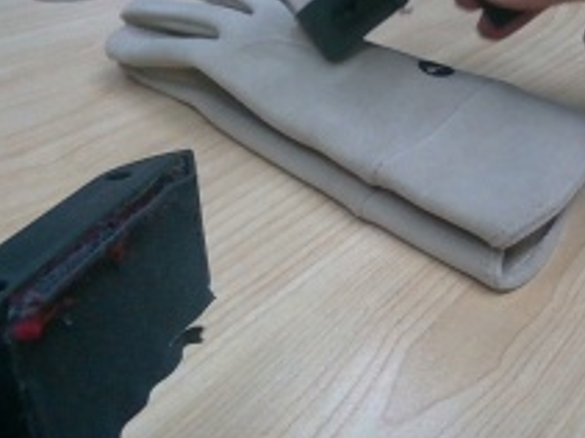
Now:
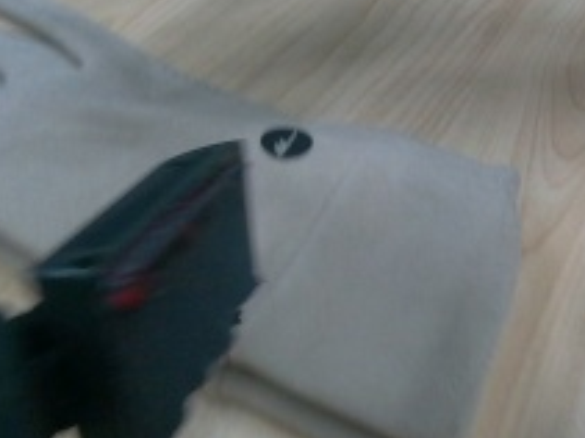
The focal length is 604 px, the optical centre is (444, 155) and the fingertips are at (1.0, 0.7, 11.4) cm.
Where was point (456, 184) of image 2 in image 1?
[555, 113]
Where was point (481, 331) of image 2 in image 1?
[560, 184]
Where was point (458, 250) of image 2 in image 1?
[551, 147]
